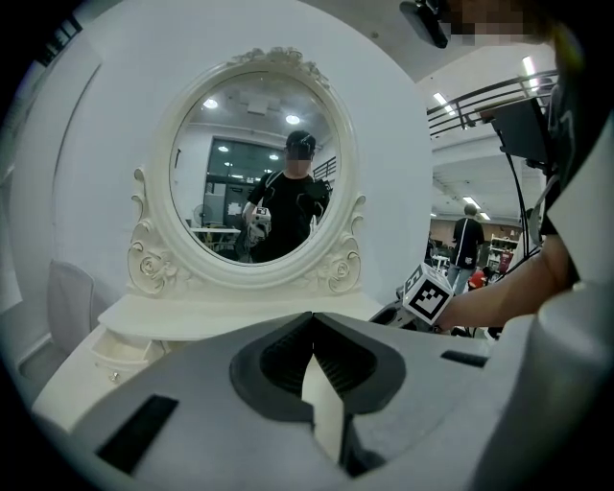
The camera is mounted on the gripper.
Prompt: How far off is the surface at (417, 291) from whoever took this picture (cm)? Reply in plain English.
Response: 19.8 centimetres.

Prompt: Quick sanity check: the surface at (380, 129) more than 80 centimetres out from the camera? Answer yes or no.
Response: no

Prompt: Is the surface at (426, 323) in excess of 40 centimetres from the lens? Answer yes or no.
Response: no

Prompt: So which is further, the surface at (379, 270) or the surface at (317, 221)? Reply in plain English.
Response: the surface at (379, 270)

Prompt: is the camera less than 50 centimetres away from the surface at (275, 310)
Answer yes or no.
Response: yes

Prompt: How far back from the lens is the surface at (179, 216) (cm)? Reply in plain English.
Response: Maybe 27.5 centimetres.

